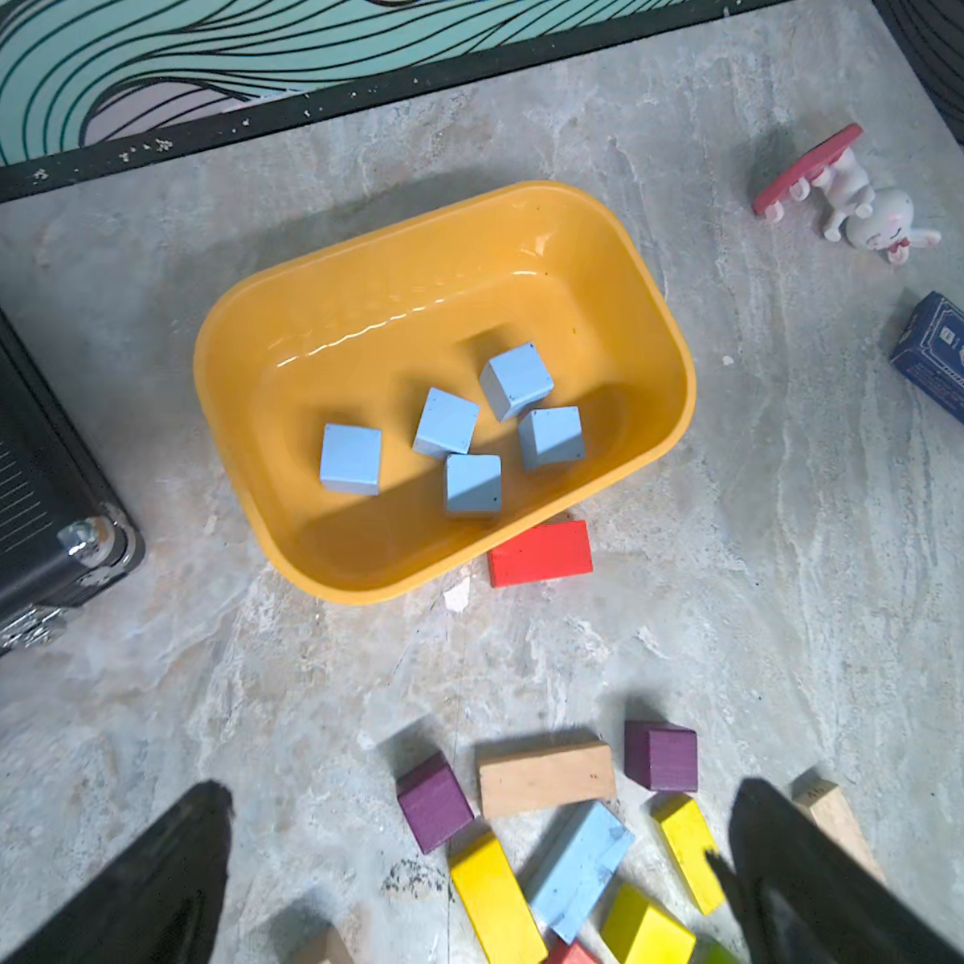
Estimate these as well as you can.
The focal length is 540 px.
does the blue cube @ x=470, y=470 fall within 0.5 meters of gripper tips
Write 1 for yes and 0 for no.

1

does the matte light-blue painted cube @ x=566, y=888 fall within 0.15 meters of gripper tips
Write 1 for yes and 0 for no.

0

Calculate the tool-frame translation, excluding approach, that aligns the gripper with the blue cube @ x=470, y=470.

0.005 meters left, 0.038 meters down

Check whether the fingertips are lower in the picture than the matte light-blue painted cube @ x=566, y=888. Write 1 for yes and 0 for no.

0

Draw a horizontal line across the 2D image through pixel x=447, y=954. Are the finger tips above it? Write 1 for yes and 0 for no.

1

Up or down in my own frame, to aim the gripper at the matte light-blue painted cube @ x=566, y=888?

down

